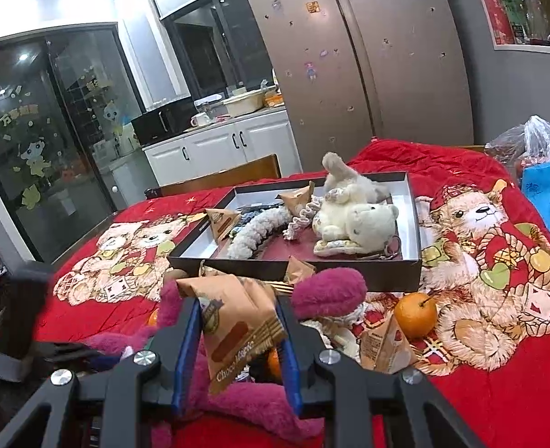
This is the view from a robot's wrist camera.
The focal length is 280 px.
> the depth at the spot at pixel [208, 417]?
Around 18.4 cm.
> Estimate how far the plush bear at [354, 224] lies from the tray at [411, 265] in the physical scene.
Around 7.7 cm.
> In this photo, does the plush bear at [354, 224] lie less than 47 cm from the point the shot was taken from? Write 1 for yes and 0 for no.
1
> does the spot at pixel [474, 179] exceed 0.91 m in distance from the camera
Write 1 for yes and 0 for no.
0
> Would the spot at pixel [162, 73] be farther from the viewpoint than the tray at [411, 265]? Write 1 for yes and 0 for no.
1
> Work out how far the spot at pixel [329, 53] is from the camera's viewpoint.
Around 105.4 cm.
